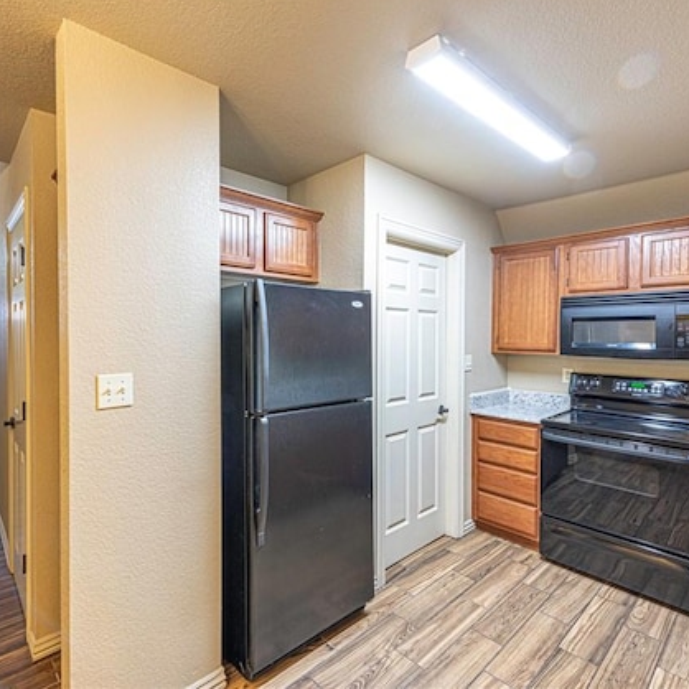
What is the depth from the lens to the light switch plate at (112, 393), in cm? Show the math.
Edges: (95, 391), (134, 391)
Physical size across the view ~ 13.9 cm
Apparent size = 134 - 95 = 39 px
Focal length ~ 430 px
Depth = focal length * physical size / apparent size = 430 * 13.9 / 39 = 153.3 cm
